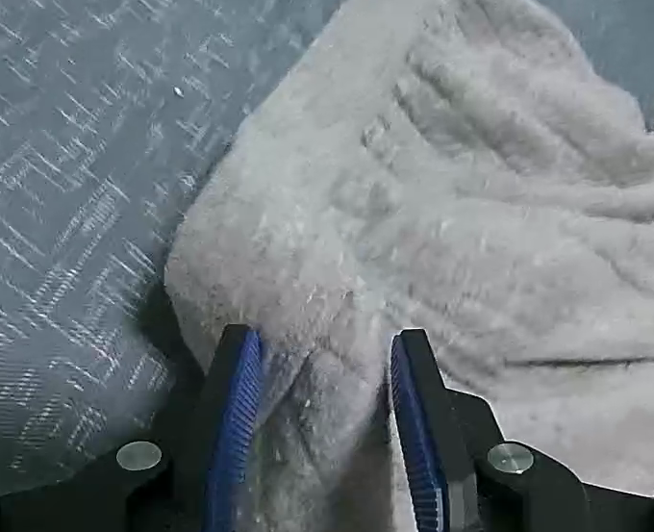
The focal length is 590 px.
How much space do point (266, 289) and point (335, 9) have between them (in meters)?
0.162

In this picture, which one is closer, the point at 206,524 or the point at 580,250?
the point at 206,524

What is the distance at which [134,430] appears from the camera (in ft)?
0.521

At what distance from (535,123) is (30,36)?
22.1cm

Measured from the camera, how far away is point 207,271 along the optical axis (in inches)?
6.38

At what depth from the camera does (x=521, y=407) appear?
20.3cm

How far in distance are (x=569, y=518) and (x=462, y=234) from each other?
15.4 cm

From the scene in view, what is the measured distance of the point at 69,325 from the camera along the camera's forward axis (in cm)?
15.8

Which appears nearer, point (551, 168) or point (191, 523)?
point (191, 523)

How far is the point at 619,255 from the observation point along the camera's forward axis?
0.261 m

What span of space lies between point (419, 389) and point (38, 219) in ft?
0.406

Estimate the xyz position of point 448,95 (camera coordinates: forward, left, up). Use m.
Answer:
(0.248, -0.054, 0.075)

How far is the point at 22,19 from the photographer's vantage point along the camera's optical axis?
17.3 centimetres

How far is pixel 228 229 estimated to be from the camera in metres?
0.167

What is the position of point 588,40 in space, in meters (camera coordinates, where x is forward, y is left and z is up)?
(0.386, -0.199, 0.164)

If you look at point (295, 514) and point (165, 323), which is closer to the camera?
point (295, 514)

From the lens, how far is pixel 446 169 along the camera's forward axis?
0.243 m
